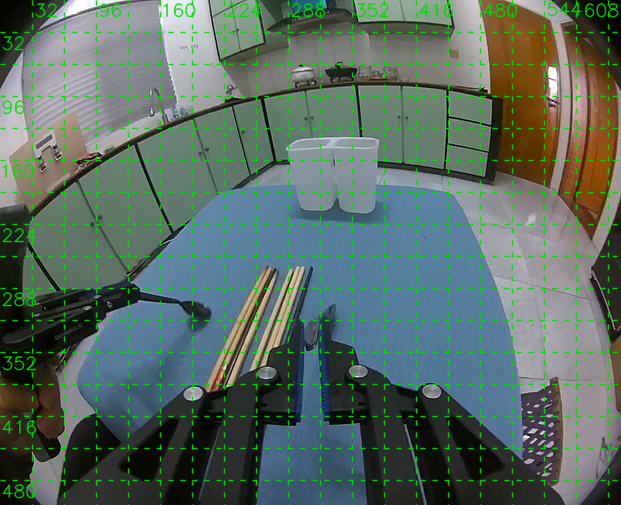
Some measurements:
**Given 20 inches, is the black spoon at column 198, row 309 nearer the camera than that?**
Yes

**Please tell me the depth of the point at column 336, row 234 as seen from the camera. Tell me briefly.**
Depth: 15 inches.

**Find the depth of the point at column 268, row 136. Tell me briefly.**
Depth: 84 inches.

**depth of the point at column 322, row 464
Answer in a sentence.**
I'd say 6 inches.

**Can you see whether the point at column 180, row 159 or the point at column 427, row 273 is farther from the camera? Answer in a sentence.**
The point at column 180, row 159 is farther.

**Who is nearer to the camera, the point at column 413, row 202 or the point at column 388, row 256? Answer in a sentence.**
That would be the point at column 388, row 256.

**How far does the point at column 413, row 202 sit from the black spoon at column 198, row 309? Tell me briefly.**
Approximately 16 inches.

